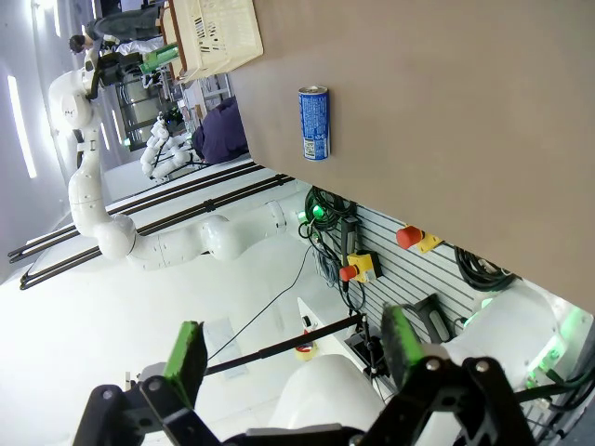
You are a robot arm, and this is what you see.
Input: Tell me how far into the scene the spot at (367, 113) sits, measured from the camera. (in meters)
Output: Looks like 0.490 m.
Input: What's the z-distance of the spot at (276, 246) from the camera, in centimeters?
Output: I'd estimate 189.2 cm.
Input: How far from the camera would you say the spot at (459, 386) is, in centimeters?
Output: I'd estimate 9.0 cm.
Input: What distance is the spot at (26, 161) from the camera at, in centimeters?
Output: About 253.1 cm.
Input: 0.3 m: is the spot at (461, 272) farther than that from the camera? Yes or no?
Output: yes
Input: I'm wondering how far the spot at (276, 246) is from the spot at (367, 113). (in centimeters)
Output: 144.7 cm
